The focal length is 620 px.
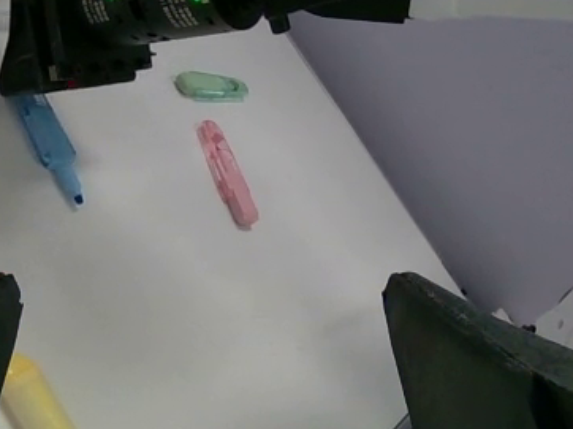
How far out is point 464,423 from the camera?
0.106m

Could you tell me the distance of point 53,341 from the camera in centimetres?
34.5

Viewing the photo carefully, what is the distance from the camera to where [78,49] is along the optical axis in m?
0.353

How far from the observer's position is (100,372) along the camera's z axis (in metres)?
0.356

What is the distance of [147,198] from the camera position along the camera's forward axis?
18.39 inches

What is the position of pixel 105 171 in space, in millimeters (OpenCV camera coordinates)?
(-135, -32, 451)

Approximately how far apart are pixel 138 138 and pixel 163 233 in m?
0.091

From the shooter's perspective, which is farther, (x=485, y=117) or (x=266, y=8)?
(x=485, y=117)

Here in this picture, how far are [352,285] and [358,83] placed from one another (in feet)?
1.183

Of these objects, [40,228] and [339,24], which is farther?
[339,24]

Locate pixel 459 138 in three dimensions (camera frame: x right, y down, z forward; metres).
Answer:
(0.217, -0.096, 0.805)

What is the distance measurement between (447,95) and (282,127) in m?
0.246

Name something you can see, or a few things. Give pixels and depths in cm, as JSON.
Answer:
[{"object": "mint green marker", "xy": [211, 86], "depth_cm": 60.3}]

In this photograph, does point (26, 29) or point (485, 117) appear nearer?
point (26, 29)

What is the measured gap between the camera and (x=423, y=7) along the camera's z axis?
29.0 cm

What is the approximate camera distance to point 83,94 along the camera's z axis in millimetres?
480

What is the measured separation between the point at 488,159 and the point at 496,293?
172 millimetres

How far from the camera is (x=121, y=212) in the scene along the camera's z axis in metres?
0.439
